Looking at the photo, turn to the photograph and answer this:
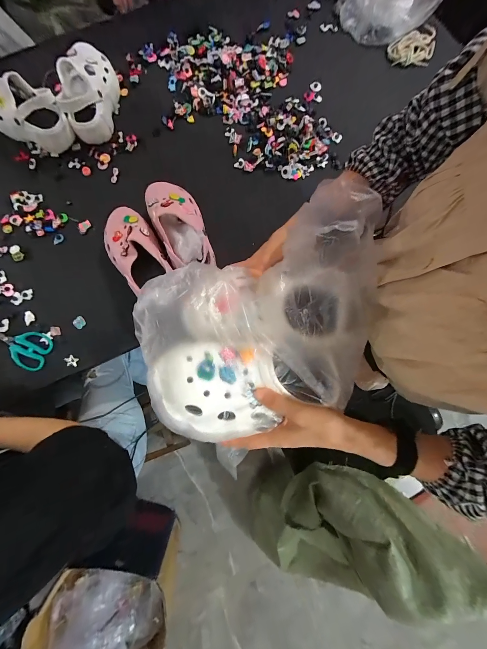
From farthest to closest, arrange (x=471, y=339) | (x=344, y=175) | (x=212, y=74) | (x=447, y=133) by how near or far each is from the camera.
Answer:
(x=212, y=74)
(x=344, y=175)
(x=447, y=133)
(x=471, y=339)

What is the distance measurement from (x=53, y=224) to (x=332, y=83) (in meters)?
0.85

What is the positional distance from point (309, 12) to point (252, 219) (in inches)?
26.30

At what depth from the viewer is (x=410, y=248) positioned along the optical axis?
0.26 meters

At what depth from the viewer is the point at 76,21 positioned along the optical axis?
3.062 ft

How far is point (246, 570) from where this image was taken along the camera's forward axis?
111.9 centimetres

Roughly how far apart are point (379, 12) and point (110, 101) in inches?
30.71

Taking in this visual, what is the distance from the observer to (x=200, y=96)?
0.69m

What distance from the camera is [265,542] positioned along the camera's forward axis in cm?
102.1

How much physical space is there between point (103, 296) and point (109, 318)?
2.18 inches

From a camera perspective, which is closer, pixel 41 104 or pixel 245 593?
pixel 41 104

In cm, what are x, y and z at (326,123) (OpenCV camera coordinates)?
(22.2, -53.8, 67.5)

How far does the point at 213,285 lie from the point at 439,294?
23.1cm

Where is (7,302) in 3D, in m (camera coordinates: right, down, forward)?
(-0.561, -0.053, 0.601)

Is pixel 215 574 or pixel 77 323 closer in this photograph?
pixel 77 323

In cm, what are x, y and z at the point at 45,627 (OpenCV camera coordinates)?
(-62.4, 95.5, 79.5)

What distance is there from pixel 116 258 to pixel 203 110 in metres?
0.50

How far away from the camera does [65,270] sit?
2.049ft

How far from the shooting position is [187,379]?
0.30m

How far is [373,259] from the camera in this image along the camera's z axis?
0.33 meters

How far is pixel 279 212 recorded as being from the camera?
71.0cm

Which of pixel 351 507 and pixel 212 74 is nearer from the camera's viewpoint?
pixel 351 507

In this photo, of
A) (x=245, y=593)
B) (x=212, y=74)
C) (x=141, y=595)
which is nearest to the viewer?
(x=212, y=74)
